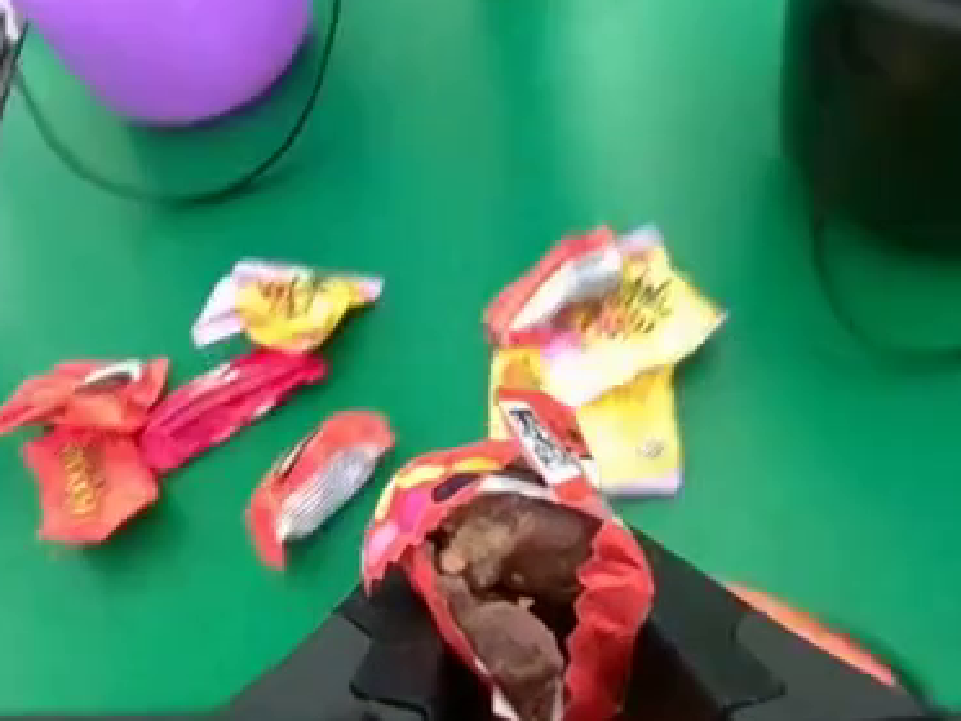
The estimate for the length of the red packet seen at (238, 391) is 0.085 metres.
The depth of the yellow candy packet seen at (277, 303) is 0.391 metres.
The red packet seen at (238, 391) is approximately 0.030 metres in width.
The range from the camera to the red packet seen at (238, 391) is 0.382 metres.
